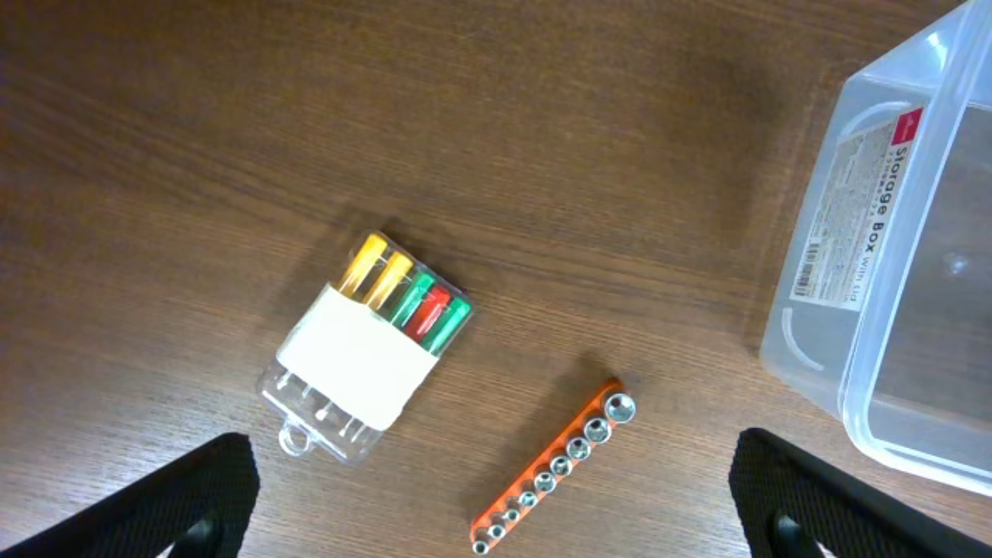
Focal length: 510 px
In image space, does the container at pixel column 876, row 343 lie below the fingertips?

no

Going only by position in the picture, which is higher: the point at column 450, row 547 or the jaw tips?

the jaw tips

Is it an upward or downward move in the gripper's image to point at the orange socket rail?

down

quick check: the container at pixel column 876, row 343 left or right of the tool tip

right

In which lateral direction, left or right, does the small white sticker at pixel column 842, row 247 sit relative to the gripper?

right

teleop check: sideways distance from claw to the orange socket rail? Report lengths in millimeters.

left: 4 mm

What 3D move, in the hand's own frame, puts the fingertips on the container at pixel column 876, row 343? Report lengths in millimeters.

right: 134 mm, down: 25 mm, forward: 78 mm

